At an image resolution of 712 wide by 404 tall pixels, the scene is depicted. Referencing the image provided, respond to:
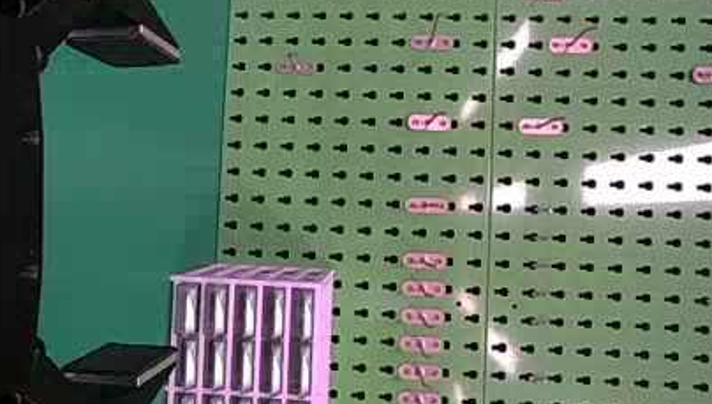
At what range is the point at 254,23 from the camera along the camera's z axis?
28.34 inches

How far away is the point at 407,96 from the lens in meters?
0.697

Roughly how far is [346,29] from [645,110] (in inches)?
22.07

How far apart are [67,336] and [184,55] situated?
15.97 inches

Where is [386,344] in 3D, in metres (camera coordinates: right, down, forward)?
(0.056, 0.259, 0.688)

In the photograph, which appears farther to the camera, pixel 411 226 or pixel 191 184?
pixel 411 226

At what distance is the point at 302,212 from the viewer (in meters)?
0.703

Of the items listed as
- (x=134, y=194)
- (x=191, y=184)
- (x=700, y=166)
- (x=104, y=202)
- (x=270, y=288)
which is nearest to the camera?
(x=104, y=202)

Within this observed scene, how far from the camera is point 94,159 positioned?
16.06 inches

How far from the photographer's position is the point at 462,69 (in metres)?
0.692

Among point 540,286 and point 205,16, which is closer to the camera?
point 205,16

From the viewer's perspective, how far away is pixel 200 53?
2.040 feet

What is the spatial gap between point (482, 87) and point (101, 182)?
0.607 metres

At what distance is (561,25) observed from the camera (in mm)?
683

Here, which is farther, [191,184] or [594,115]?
[594,115]

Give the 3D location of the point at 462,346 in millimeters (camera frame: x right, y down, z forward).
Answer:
(191, 259, 676)

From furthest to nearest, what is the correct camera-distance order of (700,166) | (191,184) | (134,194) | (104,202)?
(700,166), (191,184), (134,194), (104,202)

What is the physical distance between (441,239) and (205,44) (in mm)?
526

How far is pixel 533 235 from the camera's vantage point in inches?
27.15

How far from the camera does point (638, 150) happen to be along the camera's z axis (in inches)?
26.30

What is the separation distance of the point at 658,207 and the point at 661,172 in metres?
0.063

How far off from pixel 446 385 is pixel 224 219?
0.505 meters

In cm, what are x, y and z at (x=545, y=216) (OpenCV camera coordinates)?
(33.9, 2.5, 67.5)
